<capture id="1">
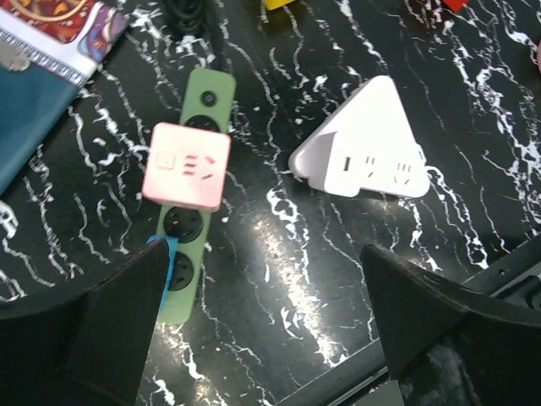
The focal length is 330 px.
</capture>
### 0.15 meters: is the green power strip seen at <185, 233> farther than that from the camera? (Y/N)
Y

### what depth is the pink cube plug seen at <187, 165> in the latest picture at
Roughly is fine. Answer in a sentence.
Along the camera's viewing axis, the pink cube plug seen at <187, 165> in the latest picture is 0.26 meters out.

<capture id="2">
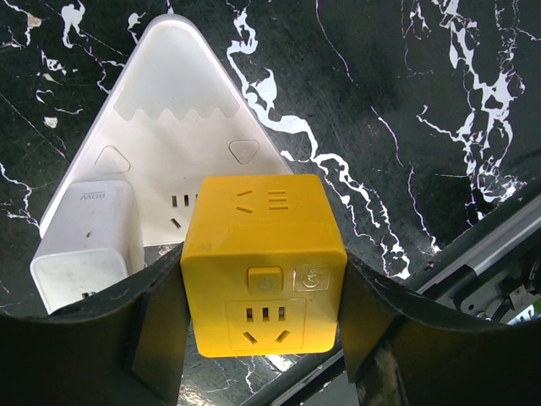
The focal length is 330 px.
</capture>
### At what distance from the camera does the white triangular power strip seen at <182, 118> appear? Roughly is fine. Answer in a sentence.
The white triangular power strip seen at <182, 118> is at a depth of 0.16 meters.

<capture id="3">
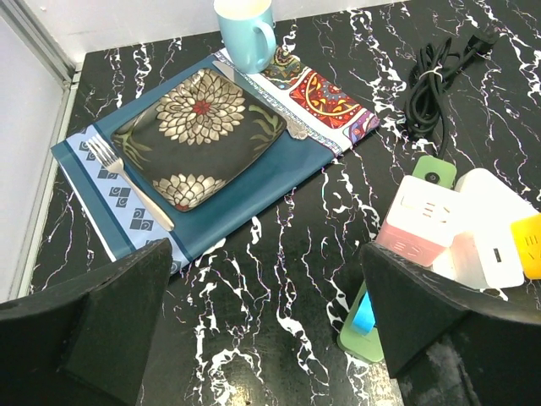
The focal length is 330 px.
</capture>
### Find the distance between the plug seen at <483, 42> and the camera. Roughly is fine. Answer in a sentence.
Looking through the camera, the plug seen at <483, 42> is about 0.50 meters away.

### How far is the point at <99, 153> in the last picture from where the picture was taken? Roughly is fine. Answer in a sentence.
The camera is separated from the point at <99, 153> in the last picture by 0.48 meters.

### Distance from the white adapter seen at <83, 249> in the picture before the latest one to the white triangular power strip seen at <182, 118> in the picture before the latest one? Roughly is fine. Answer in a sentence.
The real-world distance between the white triangular power strip seen at <182, 118> in the picture before the latest one and the white adapter seen at <83, 249> in the picture before the latest one is approximately 0.07 meters.

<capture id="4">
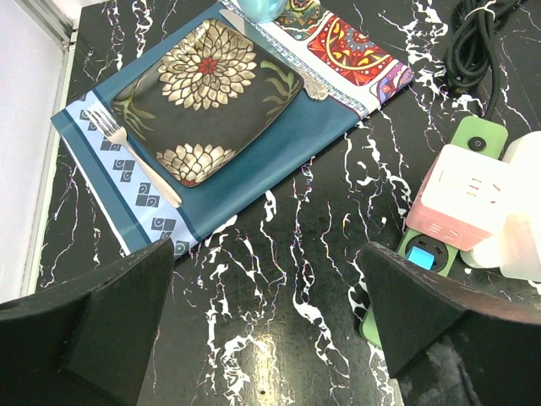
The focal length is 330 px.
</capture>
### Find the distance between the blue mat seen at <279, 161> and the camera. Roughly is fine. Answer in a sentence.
The blue mat seen at <279, 161> lies at roughly 0.38 meters from the camera.

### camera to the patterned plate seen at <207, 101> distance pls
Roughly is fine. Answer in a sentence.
The scene depth at the patterned plate seen at <207, 101> is 0.42 meters.

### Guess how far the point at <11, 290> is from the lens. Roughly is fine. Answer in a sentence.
From the viewpoint of this photo, the point at <11, 290> is 0.40 meters away.

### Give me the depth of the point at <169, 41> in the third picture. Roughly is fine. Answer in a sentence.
The distance between the lens and the point at <169, 41> in the third picture is 0.61 meters.

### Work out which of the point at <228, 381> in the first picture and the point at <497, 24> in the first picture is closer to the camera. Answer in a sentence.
Looking at the point at <228, 381> in the first picture and the point at <497, 24> in the first picture, the camera sits closer to the point at <228, 381> in the first picture.

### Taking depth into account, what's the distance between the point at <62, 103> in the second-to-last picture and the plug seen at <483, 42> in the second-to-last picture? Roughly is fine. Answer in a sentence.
The Euclidean distance from the point at <62, 103> in the second-to-last picture to the plug seen at <483, 42> in the second-to-last picture measures 0.70 meters.

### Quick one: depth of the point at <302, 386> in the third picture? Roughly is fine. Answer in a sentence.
Measured from the camera, the point at <302, 386> in the third picture is 0.33 meters away.

